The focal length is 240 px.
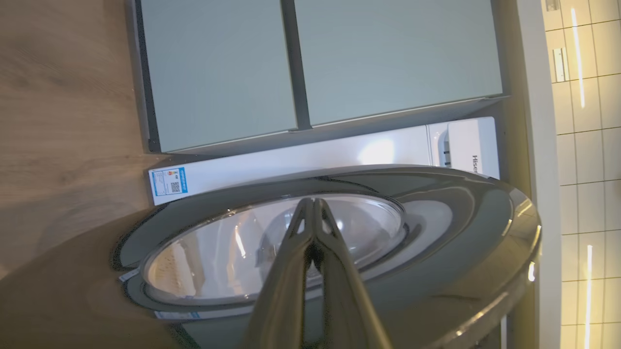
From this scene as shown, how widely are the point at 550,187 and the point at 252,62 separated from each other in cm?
62.5

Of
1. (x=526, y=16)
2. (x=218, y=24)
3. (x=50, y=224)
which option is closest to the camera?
(x=526, y=16)

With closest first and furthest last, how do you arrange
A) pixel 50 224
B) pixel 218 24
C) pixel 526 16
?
pixel 526 16
pixel 50 224
pixel 218 24

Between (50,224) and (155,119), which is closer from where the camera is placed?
(50,224)

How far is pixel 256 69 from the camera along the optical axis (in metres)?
0.551

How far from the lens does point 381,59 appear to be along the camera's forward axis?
0.482 metres

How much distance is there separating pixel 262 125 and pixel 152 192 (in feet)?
1.253

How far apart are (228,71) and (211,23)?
13.4 centimetres

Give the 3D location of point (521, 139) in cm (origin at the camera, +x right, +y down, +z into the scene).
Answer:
(36.7, -5.1, 40.2)

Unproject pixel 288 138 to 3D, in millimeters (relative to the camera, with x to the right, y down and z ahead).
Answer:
(-48, -69, 556)

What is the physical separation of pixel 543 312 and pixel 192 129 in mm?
818

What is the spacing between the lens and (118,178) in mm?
600

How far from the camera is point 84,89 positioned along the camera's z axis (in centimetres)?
55.6

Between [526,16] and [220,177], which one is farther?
[220,177]

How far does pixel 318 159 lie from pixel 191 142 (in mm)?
331

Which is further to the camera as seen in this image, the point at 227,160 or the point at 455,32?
the point at 227,160

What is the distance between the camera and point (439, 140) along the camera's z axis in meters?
0.465

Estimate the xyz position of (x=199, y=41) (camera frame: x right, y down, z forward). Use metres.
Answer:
(-0.273, -0.317, 0.587)

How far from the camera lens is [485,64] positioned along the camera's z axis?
0.430 m

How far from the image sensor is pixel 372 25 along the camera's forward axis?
484mm

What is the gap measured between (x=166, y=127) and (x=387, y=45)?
571 millimetres

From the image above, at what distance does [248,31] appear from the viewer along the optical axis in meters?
0.554

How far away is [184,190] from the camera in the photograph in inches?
24.32
